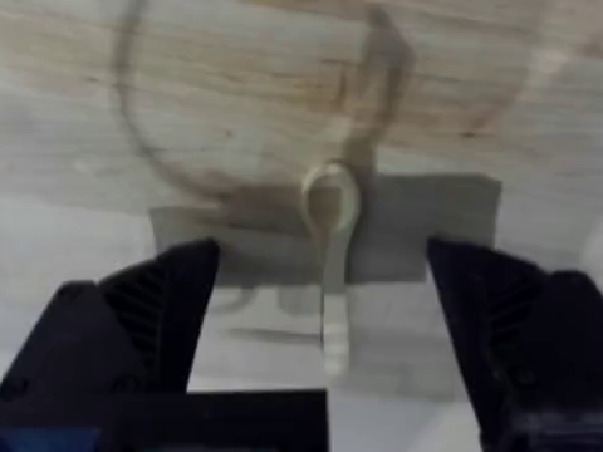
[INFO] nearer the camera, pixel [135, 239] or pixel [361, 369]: pixel [135, 239]
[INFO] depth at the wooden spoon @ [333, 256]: 20.6 cm
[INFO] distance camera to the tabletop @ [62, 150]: 19.0 cm
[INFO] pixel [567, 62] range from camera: 16.7 cm
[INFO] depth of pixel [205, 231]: 20.6 cm
